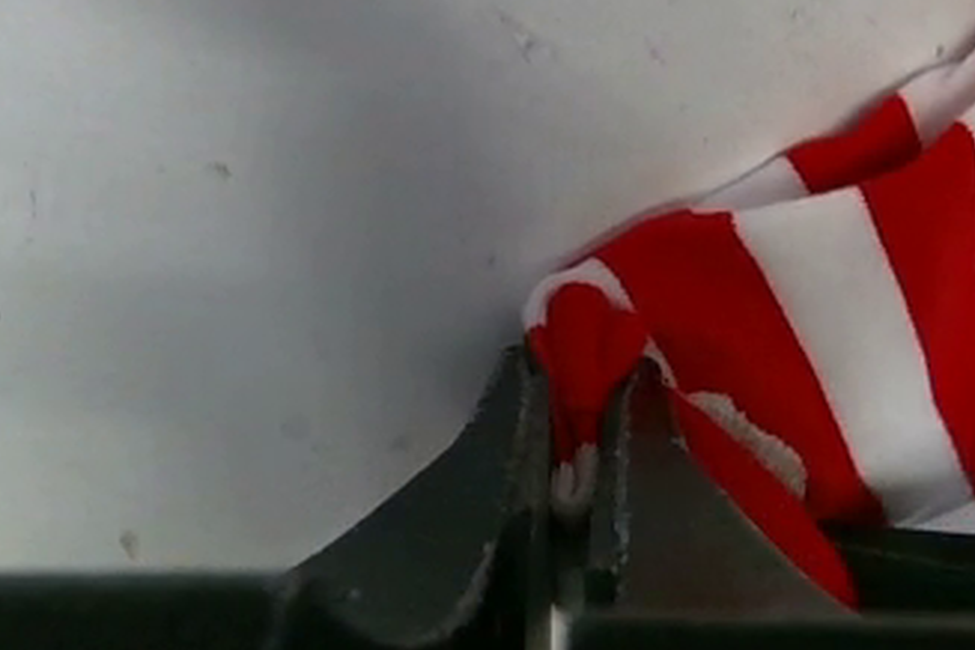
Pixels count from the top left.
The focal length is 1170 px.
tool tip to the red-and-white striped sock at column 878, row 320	1.8 inches.
